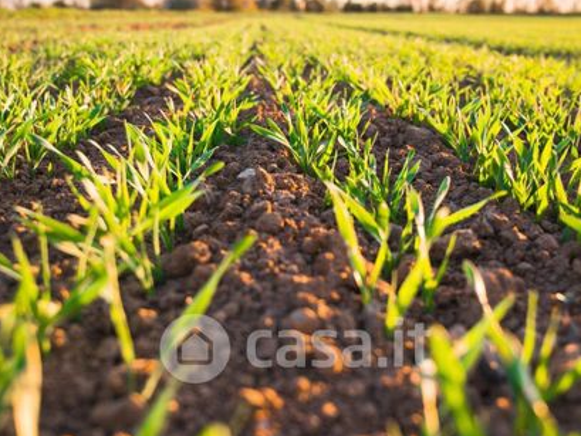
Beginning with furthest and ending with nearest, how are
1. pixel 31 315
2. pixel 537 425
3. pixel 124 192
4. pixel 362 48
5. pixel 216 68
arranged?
pixel 362 48, pixel 216 68, pixel 124 192, pixel 31 315, pixel 537 425

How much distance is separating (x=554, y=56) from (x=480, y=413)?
10.8m

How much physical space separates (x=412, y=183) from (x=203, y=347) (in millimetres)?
1317

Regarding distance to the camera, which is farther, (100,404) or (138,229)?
(138,229)

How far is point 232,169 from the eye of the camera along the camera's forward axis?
2223 millimetres

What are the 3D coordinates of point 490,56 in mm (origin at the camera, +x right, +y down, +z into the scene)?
(2849, -2305, 6862)

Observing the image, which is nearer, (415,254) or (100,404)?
(100,404)

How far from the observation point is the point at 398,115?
10.3 feet

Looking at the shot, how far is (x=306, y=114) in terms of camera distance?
270 cm

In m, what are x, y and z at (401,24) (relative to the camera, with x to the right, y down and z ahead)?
(5.17, -9.01, 22.43)

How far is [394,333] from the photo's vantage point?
1.17 m

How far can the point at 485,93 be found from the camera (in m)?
4.13

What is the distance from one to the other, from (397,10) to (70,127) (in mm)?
66405

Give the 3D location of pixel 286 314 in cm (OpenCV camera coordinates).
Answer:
(-1, 23, 121)

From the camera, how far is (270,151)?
8.04ft

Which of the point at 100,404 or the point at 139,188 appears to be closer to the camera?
the point at 100,404

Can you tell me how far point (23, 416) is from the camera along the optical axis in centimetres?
68

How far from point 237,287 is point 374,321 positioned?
1.18ft

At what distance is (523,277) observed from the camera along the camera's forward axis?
4.85ft

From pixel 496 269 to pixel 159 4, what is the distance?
7125 centimetres

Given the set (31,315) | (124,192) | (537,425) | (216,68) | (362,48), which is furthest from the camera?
(362,48)

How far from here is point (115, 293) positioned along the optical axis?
1.07 meters

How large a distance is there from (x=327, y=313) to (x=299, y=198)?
0.77 m
